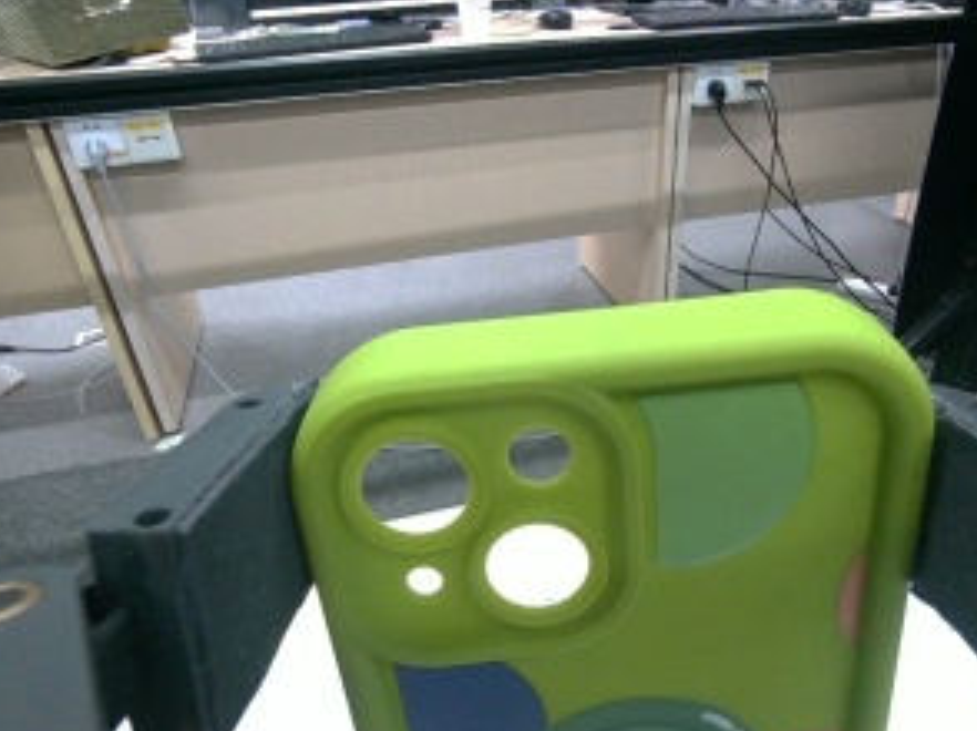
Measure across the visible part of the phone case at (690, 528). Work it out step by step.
Actual size ≈ 6.9 cm
Edges: (304, 528), (915, 528)
Size in the image = 915 - 304 = 611 px
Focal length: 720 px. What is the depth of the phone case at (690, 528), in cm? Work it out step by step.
Distance from the camera = focal length × actual size / size in the image = 720 × 6.9 / 611 = 8.1 cm
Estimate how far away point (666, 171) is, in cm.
162.0
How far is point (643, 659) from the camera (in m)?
0.087
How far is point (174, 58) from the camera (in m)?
1.303
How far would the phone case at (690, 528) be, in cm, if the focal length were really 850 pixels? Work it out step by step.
Distance from the camera = focal length × actual size / size in the image = 850 × 6.9 / 611 = 9.6 cm
